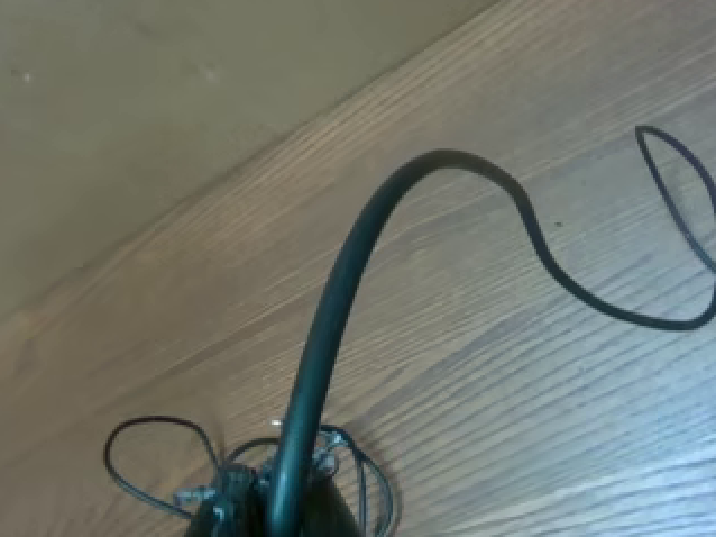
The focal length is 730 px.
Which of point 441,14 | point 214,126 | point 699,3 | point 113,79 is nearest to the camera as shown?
point 699,3

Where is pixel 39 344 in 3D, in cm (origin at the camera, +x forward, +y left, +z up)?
(79.0, 35.7, -8.6)

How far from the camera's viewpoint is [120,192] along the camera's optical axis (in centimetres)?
70.1

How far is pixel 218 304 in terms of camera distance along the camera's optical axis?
67.8cm

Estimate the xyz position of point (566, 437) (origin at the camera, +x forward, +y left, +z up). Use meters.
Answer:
(0.498, -0.136, -0.110)

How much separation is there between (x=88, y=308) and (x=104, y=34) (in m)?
0.335

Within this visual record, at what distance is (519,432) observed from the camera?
513 mm

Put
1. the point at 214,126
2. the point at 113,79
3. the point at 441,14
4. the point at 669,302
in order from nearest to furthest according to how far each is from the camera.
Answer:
the point at 669,302, the point at 113,79, the point at 441,14, the point at 214,126

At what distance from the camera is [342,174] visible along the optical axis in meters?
0.649

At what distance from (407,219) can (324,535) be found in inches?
21.12

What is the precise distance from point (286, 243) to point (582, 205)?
258 millimetres

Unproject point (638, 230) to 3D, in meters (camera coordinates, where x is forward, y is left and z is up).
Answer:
(0.513, -0.190, 0.027)

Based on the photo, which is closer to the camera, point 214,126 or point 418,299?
point 418,299

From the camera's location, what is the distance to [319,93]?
2.168 ft

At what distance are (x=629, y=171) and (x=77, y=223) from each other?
518 millimetres

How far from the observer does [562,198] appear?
54.6cm

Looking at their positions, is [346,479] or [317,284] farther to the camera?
[317,284]

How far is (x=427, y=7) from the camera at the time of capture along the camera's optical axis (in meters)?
0.608

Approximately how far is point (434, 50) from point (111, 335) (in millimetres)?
426

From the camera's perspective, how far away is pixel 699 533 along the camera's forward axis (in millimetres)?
449

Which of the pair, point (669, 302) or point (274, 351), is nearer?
point (669, 302)

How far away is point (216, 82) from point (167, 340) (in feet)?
0.829

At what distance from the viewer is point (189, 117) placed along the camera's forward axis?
64.0cm
